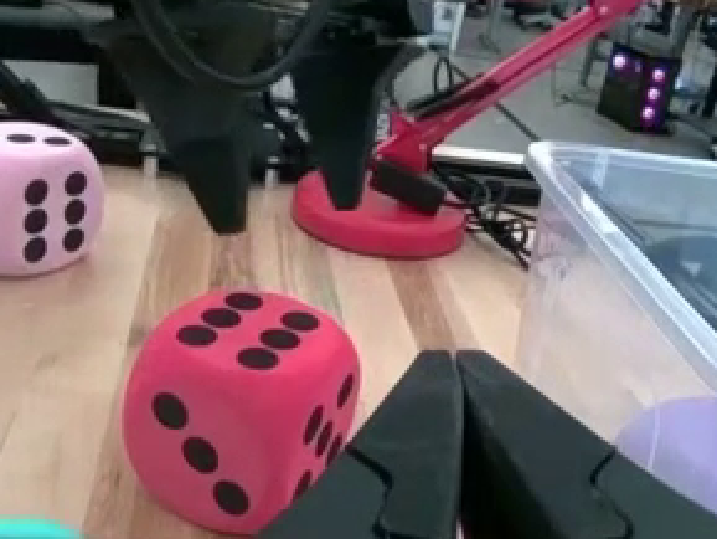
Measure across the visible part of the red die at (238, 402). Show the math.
Physical size ≈ 10.1 cm
Edges: (183, 514), (291, 299)
Size in the image = √((291 - 183)² + (514 - 299)²) = 241 px
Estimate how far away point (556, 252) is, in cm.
38.0
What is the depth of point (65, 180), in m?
0.51
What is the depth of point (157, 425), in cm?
32.1
